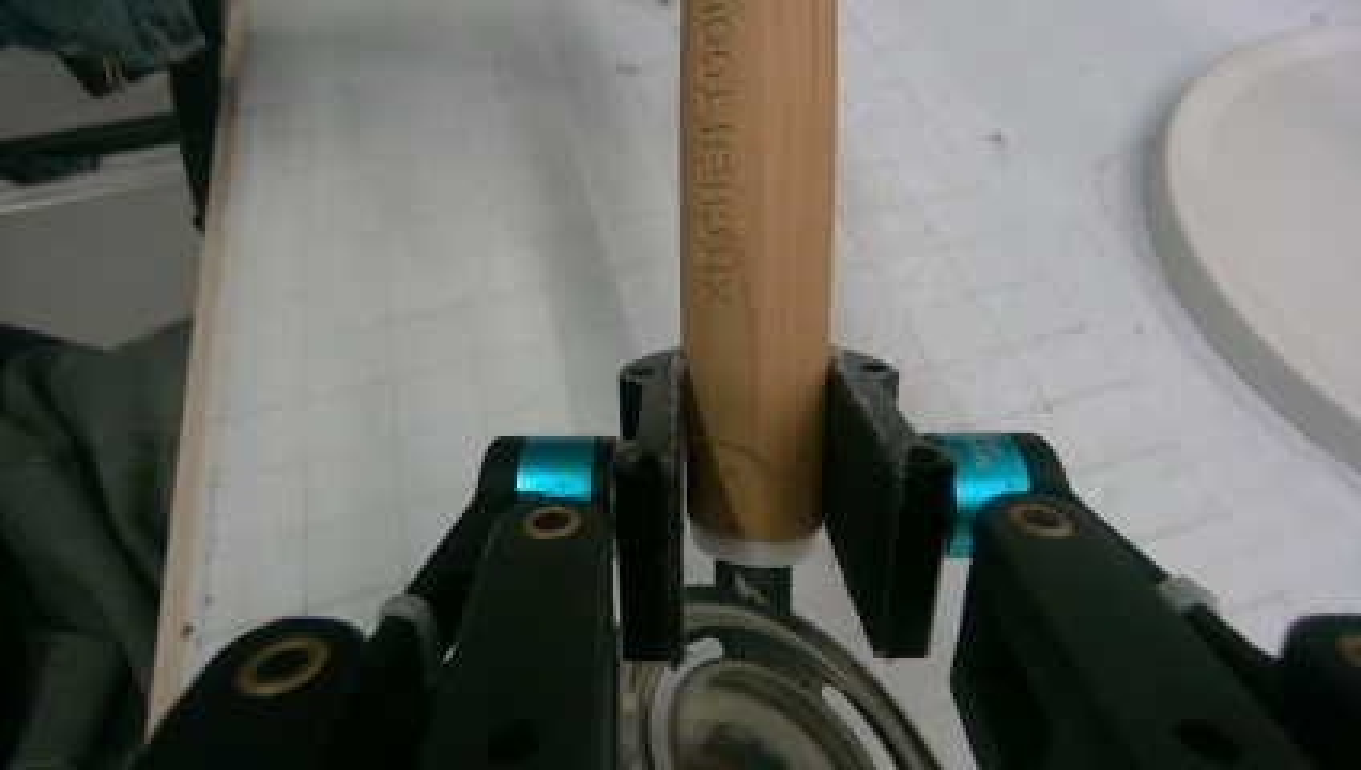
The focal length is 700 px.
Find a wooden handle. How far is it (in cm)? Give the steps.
Pixel: (759, 62)
Edges: (685, 272), (829, 272)
Apparent size = 829 - 685 = 144 px
Actual size: about 1.8 cm
Distance from the camera = focal length * actual size / apparent size = 700 * 1.8 / 144 = 8.8 cm
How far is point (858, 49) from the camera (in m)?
0.27
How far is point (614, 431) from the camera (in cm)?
18.2
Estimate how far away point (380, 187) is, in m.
0.23
